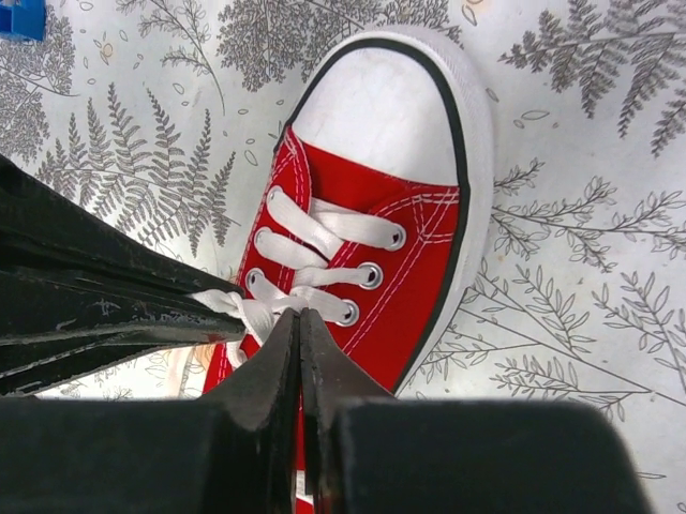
How far is the surface at (682,271) from where the picture was taken, in cm? Reply in plain English. Answer: Around 17.3 cm.
How far into the scene is the surface at (607,174), counting from the camera, in cm? Reply in plain English. Answer: I'd say 17.8 cm.
what is distance of the surface at (79,21) to the camera
Answer in cm. Reply in plain English. Answer: Depth: 26.4 cm.
Checking: how far is the surface at (301,255) from my camera right now, in cm? Reply in plain English. Answer: The depth is 17.1 cm.
